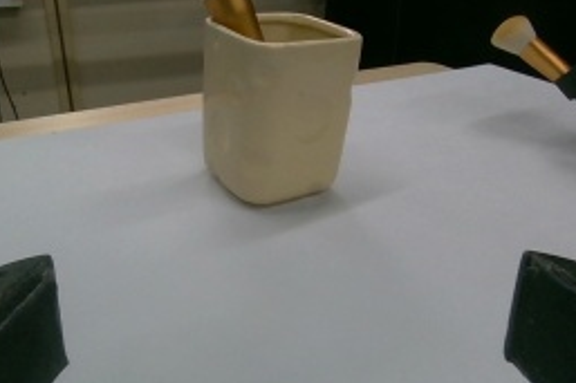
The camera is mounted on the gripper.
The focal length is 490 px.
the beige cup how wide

The beige cup: about 94 mm.

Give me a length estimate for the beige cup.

It's 133 mm long.

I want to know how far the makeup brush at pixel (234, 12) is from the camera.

298 mm from the camera.

